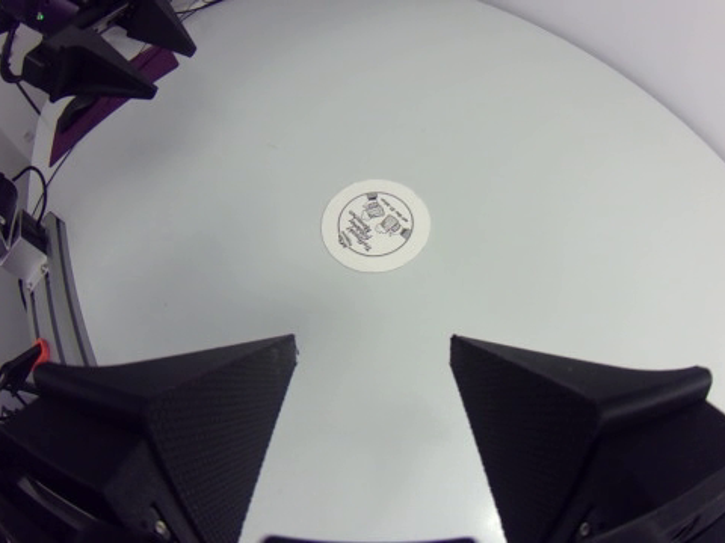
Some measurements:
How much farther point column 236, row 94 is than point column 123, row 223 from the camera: 3 inches.
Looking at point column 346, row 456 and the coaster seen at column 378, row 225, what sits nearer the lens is point column 346, row 456.
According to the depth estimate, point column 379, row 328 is 11 inches from the camera.
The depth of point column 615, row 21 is 14 inches.
